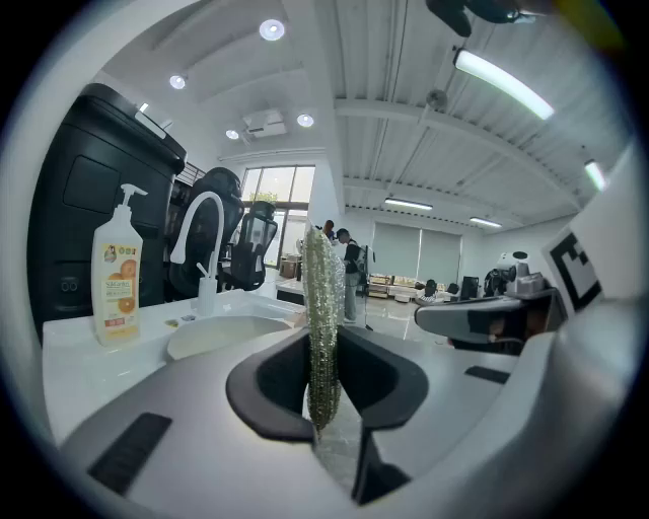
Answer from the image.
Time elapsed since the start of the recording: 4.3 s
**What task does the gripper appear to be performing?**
Holding a glittery, silvery-green item

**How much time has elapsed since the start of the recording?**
4.3 s

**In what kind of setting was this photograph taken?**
It was taken in a bright, open indoor workspace with a white ceiling.

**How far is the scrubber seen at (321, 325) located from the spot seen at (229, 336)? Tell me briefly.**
Approximately 0.46 metres.

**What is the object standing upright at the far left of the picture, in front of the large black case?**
A white pump bottle with an orange-fruit label

